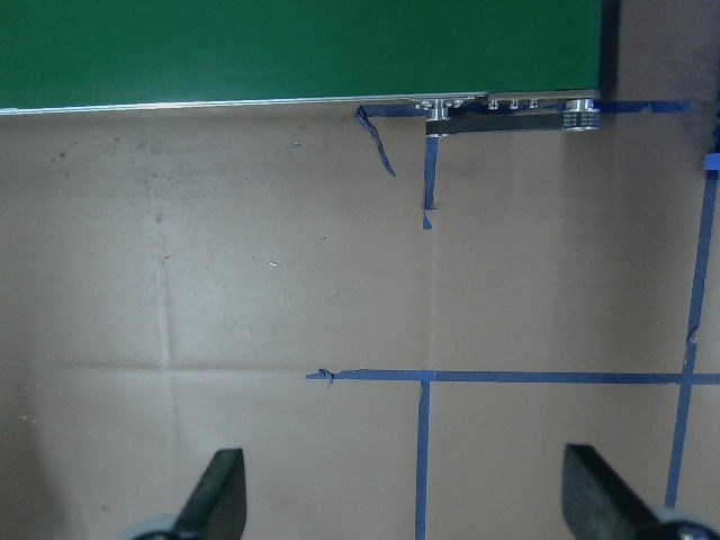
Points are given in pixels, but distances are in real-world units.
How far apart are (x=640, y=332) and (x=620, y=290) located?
44 mm

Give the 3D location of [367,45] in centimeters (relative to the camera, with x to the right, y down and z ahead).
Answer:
(0.4, -16.0, 37.3)

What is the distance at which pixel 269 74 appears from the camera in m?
0.380

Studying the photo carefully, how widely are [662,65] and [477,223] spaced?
19.6 cm

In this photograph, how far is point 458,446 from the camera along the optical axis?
0.505m

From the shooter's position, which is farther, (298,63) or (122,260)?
(122,260)

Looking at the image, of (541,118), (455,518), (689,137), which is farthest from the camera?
(455,518)

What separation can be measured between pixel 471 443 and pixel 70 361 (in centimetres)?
39.8

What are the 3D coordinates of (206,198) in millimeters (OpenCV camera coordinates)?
(-140, -64, 471)

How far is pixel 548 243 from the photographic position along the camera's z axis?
0.463m

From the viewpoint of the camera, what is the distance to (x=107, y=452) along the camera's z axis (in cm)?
52.6

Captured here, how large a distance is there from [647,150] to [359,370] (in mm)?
319

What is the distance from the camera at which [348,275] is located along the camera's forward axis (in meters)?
0.478

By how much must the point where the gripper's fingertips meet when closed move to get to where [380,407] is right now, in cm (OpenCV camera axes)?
(0.6, 7.4, 34.1)

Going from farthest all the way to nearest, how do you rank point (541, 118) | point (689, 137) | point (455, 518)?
point (455, 518) → point (689, 137) → point (541, 118)

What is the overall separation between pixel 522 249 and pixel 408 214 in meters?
0.106

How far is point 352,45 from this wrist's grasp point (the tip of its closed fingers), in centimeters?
30.6

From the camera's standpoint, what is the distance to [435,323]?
19.02 inches

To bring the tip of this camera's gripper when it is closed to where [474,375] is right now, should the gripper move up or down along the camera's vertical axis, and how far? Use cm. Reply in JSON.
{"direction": "down", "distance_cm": 4.1}

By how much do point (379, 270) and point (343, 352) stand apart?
86 mm

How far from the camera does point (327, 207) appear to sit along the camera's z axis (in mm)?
467

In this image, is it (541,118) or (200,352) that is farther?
(200,352)

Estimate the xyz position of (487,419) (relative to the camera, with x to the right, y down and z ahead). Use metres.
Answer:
(0.119, 0.142, 0.498)

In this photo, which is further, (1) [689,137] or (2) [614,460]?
(2) [614,460]

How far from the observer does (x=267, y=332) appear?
0.493 metres

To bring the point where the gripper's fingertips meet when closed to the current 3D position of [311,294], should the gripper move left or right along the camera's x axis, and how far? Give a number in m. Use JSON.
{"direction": "left", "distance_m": 0.059}

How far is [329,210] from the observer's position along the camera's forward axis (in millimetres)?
468
